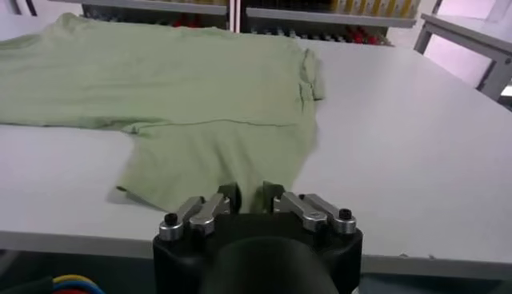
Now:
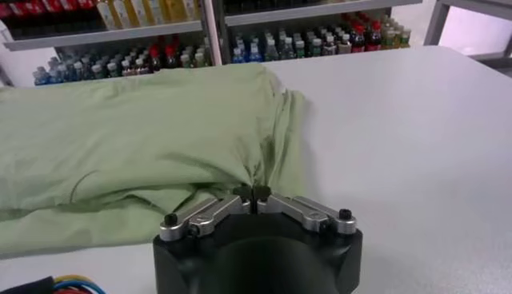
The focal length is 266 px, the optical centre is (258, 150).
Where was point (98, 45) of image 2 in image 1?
[125, 11]
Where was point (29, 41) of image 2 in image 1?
out of view
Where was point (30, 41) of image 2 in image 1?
out of view
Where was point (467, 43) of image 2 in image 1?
[448, 74]
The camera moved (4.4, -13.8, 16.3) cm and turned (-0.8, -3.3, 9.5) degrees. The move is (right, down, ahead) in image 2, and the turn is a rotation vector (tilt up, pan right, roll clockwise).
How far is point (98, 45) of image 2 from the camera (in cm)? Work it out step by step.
Same point in image 1: (125, 11)
Lens distortion: small
Corrected for the turn = (125, 11) rotated by (0.8, 3.3, -9.5) degrees = (122, 33)
Parallax in x = 122 − 98 = 24 px
Pixels from centre = 122 − 258 = -136 px
Depth = (focal length × move right − pixels from centre × move ahead) / parallax = (266 × 4.4 − (-136) × 16.3) / 24 = (1170.4 − (-2216.8)) / 24 = 3387.2 / 24 = 141.1 cm
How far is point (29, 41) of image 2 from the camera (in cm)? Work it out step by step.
Same point in image 1: out of view, so can't triangulate
Depth by eye ≈ 114.6 cm
